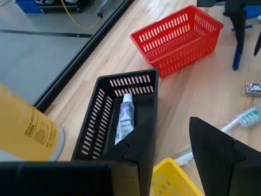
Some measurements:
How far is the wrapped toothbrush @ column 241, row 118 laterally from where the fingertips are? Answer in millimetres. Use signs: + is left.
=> -110
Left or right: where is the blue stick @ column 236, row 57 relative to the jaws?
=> right
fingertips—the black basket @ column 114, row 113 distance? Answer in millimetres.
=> 245
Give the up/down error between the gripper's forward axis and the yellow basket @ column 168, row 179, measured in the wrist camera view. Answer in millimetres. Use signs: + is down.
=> +111
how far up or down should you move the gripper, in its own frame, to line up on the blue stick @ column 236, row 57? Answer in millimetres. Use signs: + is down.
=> -4
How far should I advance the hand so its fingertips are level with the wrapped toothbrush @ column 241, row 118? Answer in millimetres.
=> 139
